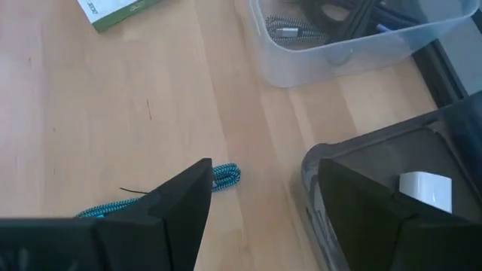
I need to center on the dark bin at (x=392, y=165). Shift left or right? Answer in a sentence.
Relative to the end effector, the dark bin at (x=392, y=165) falls on the right.
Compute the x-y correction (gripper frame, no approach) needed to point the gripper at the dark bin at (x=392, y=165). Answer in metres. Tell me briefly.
You'd move 0.147 metres right and 0.063 metres down.
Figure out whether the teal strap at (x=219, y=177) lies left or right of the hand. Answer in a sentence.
With respect to the fingers, the teal strap at (x=219, y=177) is located on the left.
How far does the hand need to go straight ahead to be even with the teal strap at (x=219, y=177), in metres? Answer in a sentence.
Along the gripper's pointing direction, the teal strap at (x=219, y=177) lies ahead of the fingertips by 0.111 metres.
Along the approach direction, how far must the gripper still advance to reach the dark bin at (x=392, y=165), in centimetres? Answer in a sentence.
Along where the gripper points, the separation between its tips and the dark bin at (x=392, y=165) is 13.2 centimetres.
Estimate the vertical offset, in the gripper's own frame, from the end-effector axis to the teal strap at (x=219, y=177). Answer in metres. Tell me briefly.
It's 0.064 metres down.
